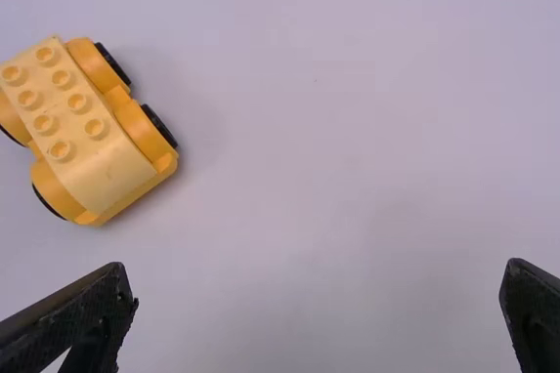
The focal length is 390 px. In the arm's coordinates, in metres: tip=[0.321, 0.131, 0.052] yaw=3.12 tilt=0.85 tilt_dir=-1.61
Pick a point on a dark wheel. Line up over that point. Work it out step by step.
Dark wheel: pixel (101, 48)
Going straight down, the gripper lands at: (313, 293)
Gap right in the picture ≈ -0.108 m
Gap up in the picture ≈ 0.117 m
Picture right, in the arm's axes = (cos(yaw), sin(yaw)) = (cos(3.12), sin(3.12)) = (-1.000, 0.022)
Picture up, in the arm's axes = (-sin(yaw), cos(yaw)) = (-0.022, -1.000)
Move = gap right * picture right + gap up * picture up = -0.108 * (-1.000, 0.022) + 0.117 * (-0.022, -1.000) = (0.105, -0.119) m
Goal = tip + move = (0.321, 0.131) + (0.105, -0.119) = (0.426, 0.012) m
Distance to move = sqrt(0.105^2 + (-0.119)^2) = 0.159 m
Lined up already (within 0.02 m)? 0.159 >= 0.02, so no
